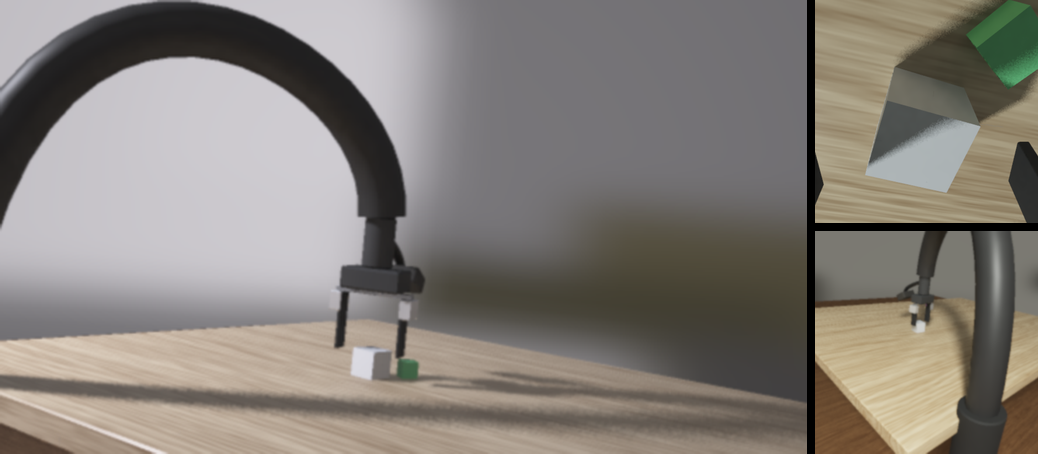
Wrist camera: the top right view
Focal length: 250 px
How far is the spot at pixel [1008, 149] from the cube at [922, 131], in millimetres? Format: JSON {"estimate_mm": 71}
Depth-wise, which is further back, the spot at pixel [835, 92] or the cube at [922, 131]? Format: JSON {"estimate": "spot at pixel [835, 92]"}
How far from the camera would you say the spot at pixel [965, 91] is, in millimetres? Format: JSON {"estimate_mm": 120}
